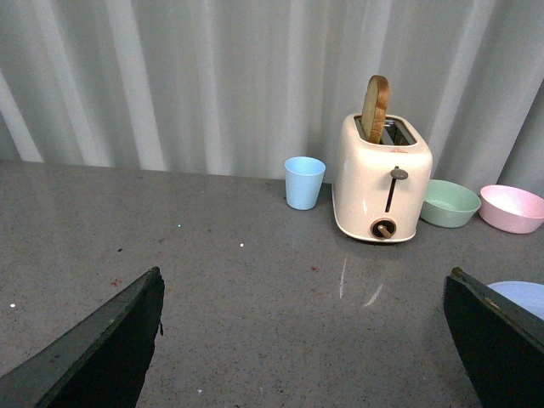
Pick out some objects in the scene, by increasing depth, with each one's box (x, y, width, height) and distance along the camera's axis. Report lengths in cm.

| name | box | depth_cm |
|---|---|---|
| light blue plate | [489, 281, 55, 39] | 44.3 |
| cream toaster | [332, 115, 101, 128] | 50.7 |
| bread slice | [361, 75, 28, 69] | 53.7 |
| light blue cup | [285, 156, 41, 54] | 61.0 |
| pink bowl | [479, 185, 65, 49] | 68.0 |
| green bowl | [420, 179, 61, 49] | 69.9 |

